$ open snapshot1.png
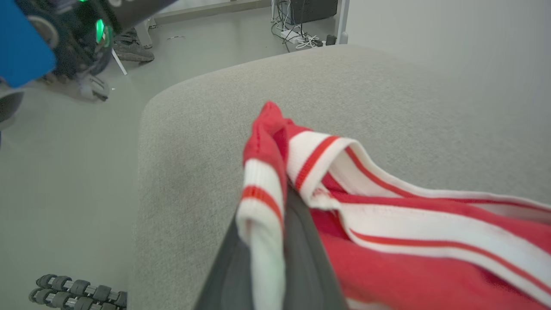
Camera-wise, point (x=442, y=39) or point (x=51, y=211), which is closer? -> Point (x=442, y=39).
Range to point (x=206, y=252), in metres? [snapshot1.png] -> 0.156 m.
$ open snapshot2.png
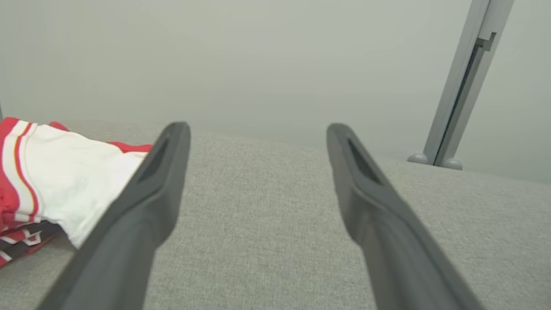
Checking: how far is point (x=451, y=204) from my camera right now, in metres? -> 0.381 m.
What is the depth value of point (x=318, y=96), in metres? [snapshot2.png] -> 0.717 m.
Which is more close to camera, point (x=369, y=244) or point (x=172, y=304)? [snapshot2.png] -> Point (x=369, y=244).
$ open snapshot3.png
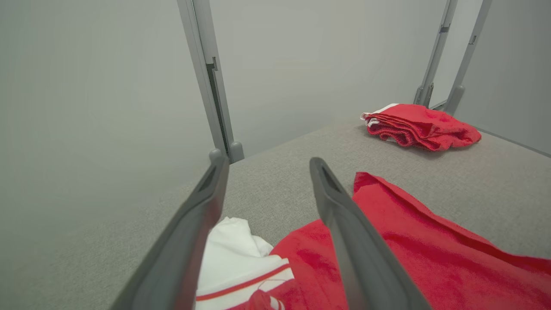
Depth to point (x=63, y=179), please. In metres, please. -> 0.468 m.
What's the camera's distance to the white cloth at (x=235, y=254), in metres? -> 0.181 m.
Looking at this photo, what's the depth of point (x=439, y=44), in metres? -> 0.915 m.
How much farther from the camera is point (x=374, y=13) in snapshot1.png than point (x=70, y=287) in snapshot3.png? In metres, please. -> 0.526 m.
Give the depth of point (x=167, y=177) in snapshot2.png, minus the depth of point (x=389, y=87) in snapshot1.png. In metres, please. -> -0.217 m.
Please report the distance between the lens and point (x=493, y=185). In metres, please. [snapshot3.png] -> 0.297 m.
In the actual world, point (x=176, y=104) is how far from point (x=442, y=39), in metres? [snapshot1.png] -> 0.699 m.
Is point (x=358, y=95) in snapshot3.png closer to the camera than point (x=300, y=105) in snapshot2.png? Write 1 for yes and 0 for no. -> 0
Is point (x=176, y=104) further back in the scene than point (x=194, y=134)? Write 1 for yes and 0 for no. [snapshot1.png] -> 1
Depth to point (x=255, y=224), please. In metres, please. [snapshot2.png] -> 0.316 m.
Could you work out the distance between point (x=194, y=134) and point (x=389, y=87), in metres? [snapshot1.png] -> 0.277 m.
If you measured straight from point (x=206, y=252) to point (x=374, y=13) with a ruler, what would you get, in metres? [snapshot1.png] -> 0.916 m.
